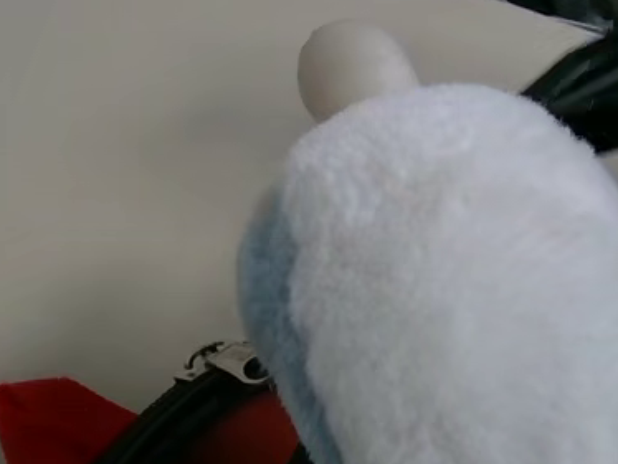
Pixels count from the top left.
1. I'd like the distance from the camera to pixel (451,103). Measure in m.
0.07 metres
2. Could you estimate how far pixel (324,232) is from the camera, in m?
0.06 metres
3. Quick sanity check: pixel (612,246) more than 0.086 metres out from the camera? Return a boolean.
false
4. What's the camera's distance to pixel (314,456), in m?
0.06 metres
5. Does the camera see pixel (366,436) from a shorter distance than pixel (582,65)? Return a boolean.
true
